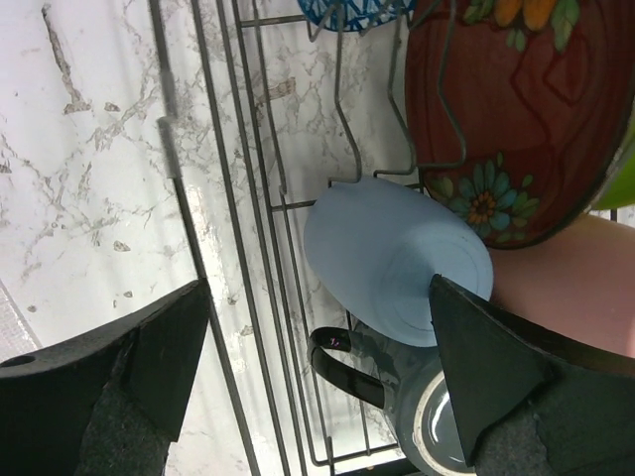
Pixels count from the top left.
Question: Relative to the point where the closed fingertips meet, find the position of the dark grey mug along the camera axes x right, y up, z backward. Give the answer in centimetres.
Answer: 3.9, -5.1, -4.2

